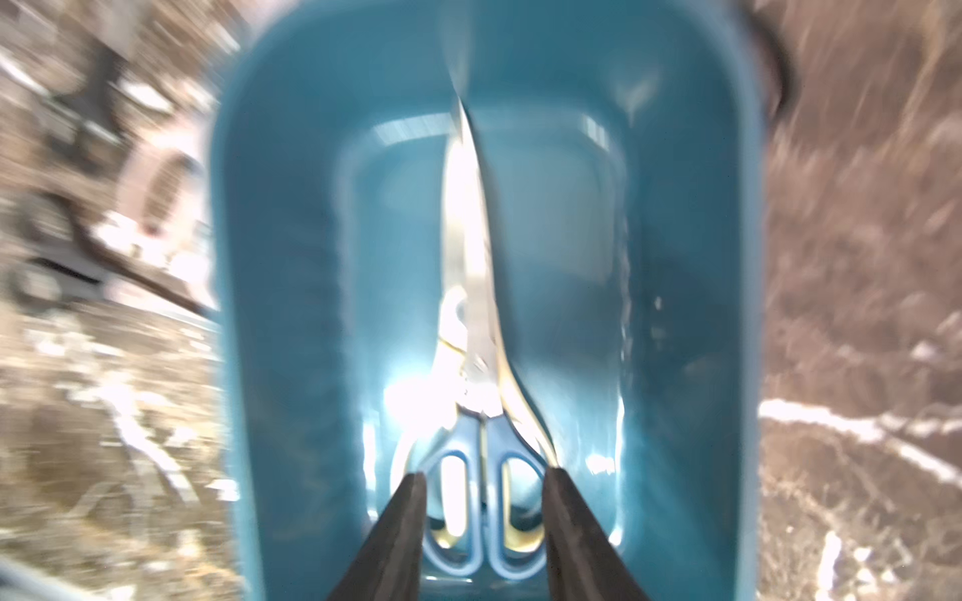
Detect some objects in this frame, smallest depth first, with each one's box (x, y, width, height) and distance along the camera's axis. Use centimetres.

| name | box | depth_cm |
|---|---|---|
| blue plastic bin | [211, 0, 553, 601] | 15.1 |
| pink plastic object | [95, 0, 205, 309] | 17.9 |

